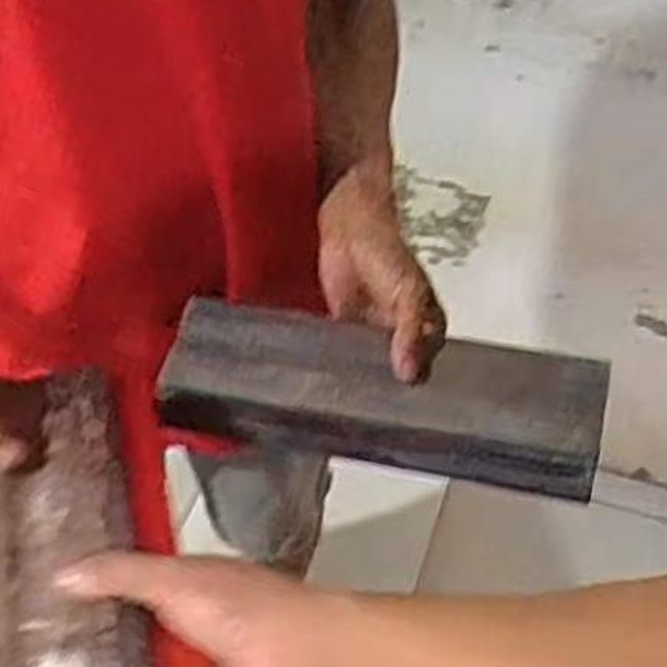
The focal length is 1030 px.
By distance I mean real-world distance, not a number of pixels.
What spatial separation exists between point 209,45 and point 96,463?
286mm

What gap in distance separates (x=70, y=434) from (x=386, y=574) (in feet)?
3.99

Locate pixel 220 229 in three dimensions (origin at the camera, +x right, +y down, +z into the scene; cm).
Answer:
(-8.6, -7.9, 80.7)

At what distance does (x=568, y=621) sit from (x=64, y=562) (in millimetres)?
246

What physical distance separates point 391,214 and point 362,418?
0.17m

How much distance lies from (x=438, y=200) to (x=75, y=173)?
2.967 ft

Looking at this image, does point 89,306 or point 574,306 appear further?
point 574,306

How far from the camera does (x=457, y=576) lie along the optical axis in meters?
1.78

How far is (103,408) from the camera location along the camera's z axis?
0.64 metres

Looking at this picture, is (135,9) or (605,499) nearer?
(135,9)

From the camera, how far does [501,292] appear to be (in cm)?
166.6

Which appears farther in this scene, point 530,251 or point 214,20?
point 530,251

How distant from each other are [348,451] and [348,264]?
142mm

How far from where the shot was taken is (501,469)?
670 mm

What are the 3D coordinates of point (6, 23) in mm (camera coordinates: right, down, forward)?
(-197, -187, 650)

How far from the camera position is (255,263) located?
2.716 ft

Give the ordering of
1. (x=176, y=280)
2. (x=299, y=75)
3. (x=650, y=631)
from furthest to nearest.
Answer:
(x=176, y=280) > (x=299, y=75) > (x=650, y=631)

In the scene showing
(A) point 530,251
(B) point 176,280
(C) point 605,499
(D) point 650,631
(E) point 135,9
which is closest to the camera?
(D) point 650,631

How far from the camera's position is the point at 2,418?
2.027 feet

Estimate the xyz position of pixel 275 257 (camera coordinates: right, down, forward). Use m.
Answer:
(-0.045, -0.060, 0.826)

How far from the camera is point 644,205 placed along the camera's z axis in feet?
4.87

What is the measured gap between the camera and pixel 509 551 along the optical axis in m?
1.79

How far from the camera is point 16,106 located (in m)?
0.70
